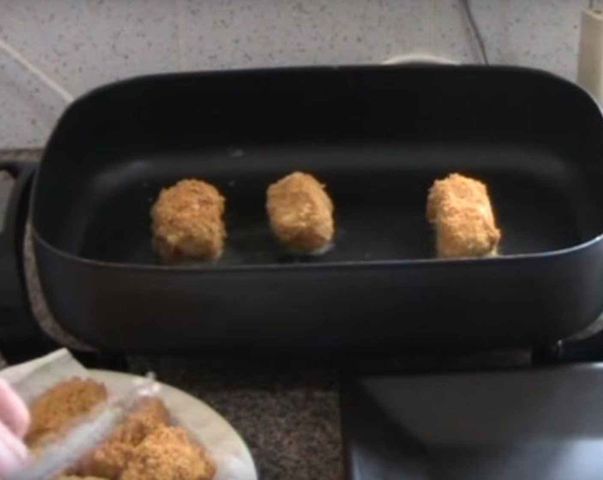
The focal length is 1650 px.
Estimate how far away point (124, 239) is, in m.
1.133
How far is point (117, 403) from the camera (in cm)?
99.1
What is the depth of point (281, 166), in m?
1.233
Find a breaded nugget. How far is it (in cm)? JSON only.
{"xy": [462, 218], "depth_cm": 107.9}
